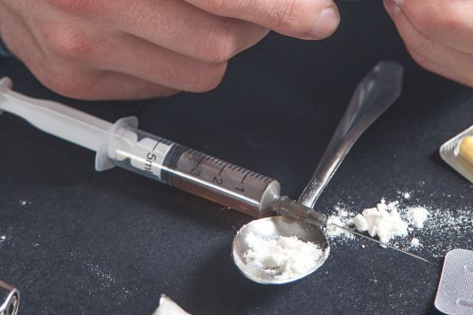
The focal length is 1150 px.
(1) Need to know how long the syringe needle is before moving on.
Solution: roughly 1.4 in
(2) Quick one: depth of the syringe needle?
Solution: roughly 14.0 in
(3) Q: distance between the syringe at pixel [145, 153] and the syringe needle at pixel [378, 242]?
Solution: roughly 3.2 in
(4) If I'm looking through this camera, how far away is the metal spoon?
Solution: roughly 15.1 in
